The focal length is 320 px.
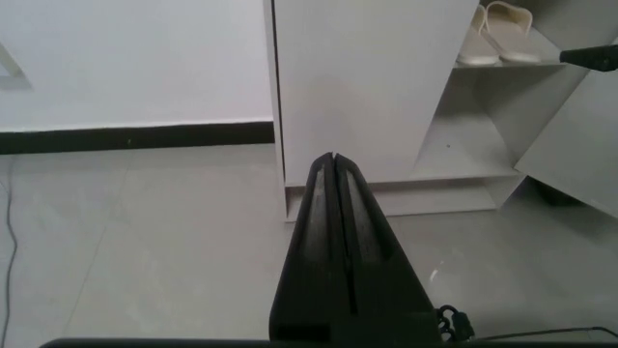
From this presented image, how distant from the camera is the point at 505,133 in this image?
624 mm

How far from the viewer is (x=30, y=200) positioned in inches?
27.35

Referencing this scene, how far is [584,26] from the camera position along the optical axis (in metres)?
0.450

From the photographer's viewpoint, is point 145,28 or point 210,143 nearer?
point 145,28

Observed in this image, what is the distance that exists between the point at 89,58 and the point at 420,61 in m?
0.617

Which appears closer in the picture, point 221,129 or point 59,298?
point 59,298

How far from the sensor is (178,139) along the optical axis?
76.6cm

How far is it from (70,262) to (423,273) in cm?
69.4

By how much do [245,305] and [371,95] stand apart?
1.389ft

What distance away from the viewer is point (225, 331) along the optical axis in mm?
545

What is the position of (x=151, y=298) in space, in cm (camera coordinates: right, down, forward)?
(-28.4, 22.3, 57.7)

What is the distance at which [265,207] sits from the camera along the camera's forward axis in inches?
27.37

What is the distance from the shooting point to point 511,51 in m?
0.454

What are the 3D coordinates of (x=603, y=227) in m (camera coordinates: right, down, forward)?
(0.665, 0.114, 0.693)

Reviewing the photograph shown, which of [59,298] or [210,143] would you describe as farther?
[210,143]

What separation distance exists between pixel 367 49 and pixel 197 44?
0.381 meters

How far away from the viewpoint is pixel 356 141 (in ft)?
1.650

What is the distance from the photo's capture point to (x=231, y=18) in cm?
58.5

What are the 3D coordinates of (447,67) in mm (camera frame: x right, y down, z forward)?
(187, -144, 413)

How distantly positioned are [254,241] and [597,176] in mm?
617

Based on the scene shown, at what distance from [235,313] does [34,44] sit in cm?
62.5
